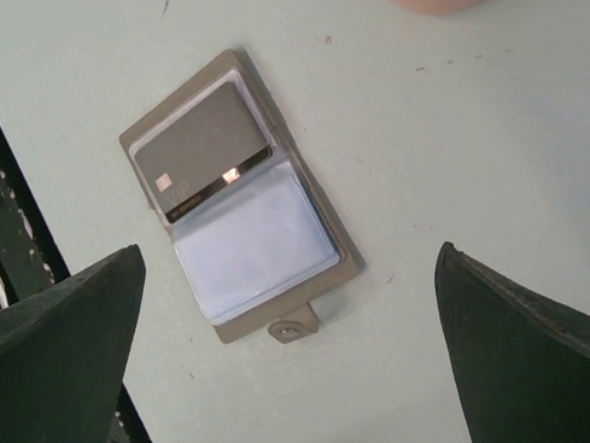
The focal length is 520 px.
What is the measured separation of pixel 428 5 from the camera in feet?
0.851

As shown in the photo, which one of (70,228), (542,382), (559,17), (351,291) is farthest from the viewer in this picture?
(70,228)

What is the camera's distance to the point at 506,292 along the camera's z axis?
0.107 metres

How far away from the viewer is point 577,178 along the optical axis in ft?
0.877

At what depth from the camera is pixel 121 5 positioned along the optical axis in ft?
1.144

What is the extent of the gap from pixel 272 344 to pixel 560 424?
0.263m

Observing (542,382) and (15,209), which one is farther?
(15,209)

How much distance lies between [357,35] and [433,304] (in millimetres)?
161

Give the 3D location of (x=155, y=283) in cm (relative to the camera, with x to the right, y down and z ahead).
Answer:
(-9.7, 4.2, 36.0)

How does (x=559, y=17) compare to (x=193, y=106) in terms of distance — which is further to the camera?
(x=193, y=106)

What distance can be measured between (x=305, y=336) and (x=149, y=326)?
0.116m

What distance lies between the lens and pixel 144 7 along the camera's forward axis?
0.343 meters

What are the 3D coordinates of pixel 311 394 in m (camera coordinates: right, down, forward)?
(0.010, 0.107, 0.328)

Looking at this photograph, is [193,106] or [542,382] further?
[193,106]

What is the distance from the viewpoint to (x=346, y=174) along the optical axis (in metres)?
0.307

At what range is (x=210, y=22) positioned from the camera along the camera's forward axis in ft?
1.075

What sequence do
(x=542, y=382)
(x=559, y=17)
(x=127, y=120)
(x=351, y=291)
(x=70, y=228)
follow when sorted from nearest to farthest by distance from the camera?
(x=542, y=382)
(x=559, y=17)
(x=351, y=291)
(x=127, y=120)
(x=70, y=228)

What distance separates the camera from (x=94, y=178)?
0.369m

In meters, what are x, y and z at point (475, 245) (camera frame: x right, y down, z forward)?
(0.099, 0.013, 0.287)

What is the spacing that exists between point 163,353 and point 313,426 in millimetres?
113

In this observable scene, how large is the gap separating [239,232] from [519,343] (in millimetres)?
238

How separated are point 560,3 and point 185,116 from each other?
0.220 metres

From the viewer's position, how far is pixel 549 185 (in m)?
0.272
